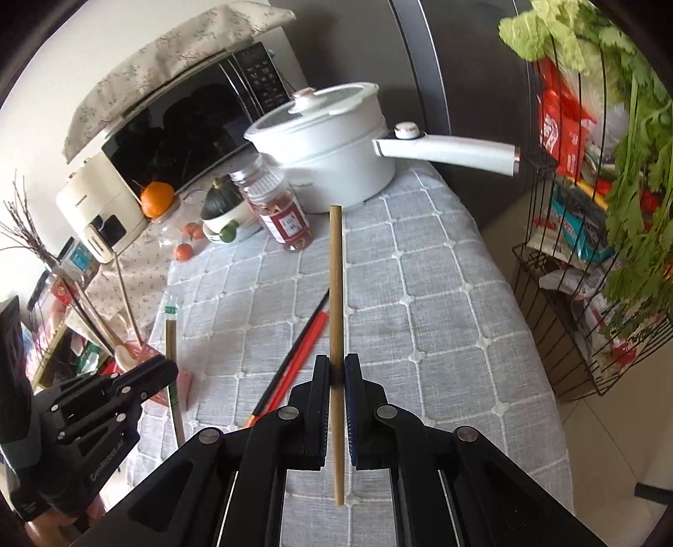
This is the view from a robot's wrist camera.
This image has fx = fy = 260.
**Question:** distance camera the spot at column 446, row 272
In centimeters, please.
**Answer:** ~28.6 centimetres

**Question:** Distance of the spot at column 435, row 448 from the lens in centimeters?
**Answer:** ~6.2 centimetres

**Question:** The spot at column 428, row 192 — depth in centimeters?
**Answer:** ~37.6 centimetres

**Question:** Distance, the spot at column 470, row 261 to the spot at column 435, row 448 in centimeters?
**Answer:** ~26.8 centimetres

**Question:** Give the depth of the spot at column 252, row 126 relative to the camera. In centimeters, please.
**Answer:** ~35.8 centimetres

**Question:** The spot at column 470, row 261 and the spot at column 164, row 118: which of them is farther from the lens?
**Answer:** The spot at column 164, row 118

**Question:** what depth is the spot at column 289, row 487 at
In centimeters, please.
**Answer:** ~20.1 centimetres

